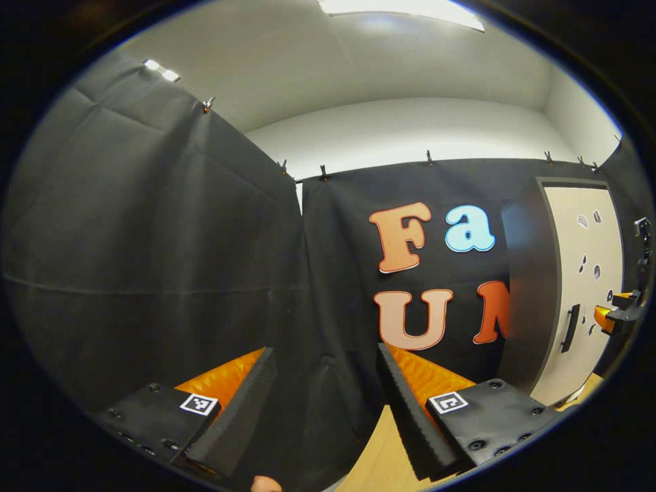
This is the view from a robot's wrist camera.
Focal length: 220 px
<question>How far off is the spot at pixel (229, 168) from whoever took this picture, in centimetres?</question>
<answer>It's 62.7cm away.</answer>
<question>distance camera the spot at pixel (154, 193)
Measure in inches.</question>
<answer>Depth: 13.8in.</answer>
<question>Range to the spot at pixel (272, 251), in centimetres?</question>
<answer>81.0cm or so.</answer>
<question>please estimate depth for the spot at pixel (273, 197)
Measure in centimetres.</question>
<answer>About 89.1cm.</answer>
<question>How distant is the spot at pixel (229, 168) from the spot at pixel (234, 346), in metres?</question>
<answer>~0.621m</answer>
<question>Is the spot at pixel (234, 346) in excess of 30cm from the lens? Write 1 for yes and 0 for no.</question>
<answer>1</answer>
